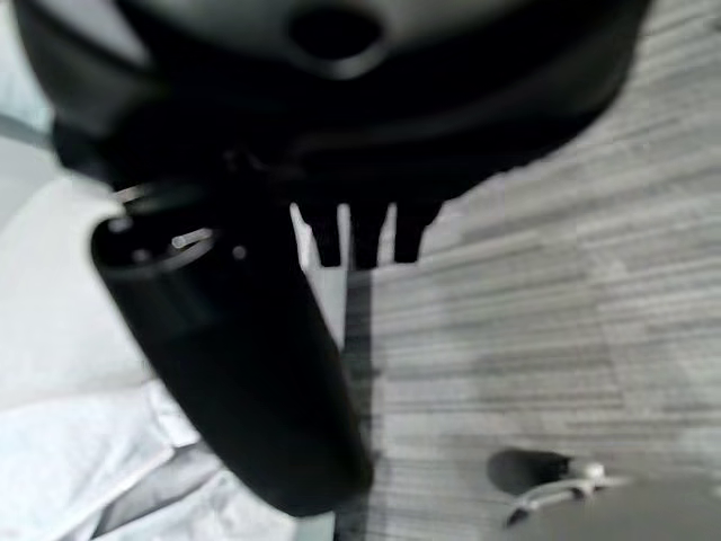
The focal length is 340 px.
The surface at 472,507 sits 55.7 centimeters from the camera.
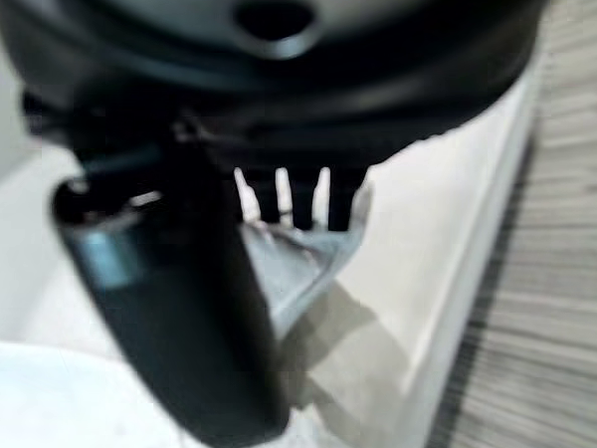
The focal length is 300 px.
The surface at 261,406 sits 8.0 centimeters from the camera.
